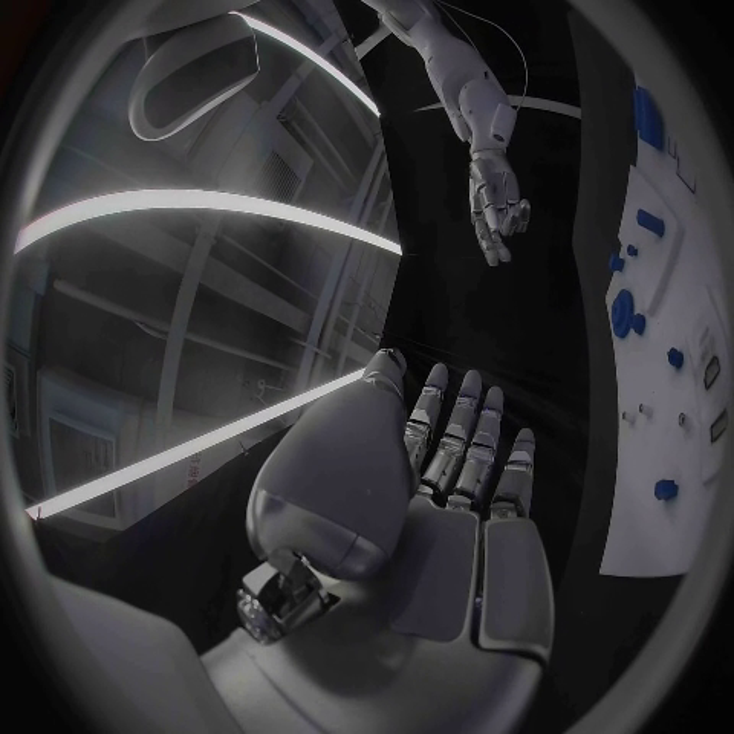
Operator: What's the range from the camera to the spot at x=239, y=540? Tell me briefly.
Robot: The range from the camera to the spot at x=239, y=540 is 0.50 meters.
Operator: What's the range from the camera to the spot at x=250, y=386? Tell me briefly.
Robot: The range from the camera to the spot at x=250, y=386 is 2.24 meters.
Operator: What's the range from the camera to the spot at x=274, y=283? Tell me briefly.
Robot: The range from the camera to the spot at x=274, y=283 is 2.19 meters.
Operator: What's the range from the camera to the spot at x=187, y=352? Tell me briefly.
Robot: The range from the camera to the spot at x=187, y=352 is 1.56 meters.
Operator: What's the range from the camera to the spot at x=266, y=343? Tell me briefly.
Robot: The range from the camera to the spot at x=266, y=343 is 2.32 meters.
